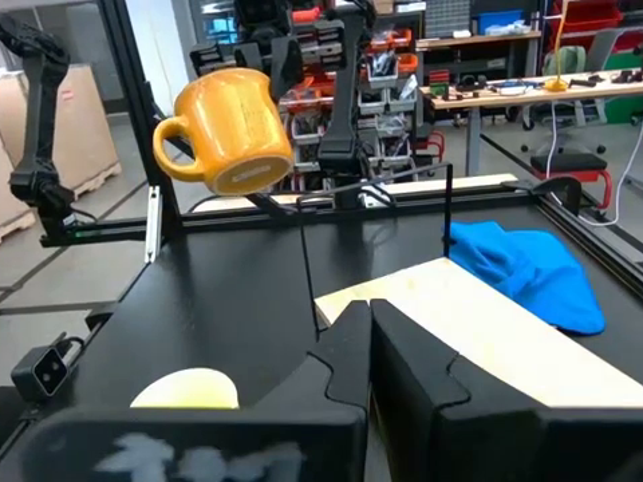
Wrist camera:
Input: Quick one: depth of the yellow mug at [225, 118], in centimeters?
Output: That's 41.7 centimeters.
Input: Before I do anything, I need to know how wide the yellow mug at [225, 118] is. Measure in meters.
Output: It's about 0.131 meters across.
